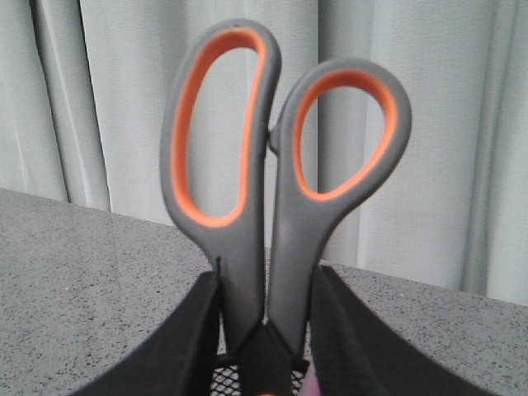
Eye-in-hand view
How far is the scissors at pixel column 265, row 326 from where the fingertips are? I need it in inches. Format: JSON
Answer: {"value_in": 0.4}
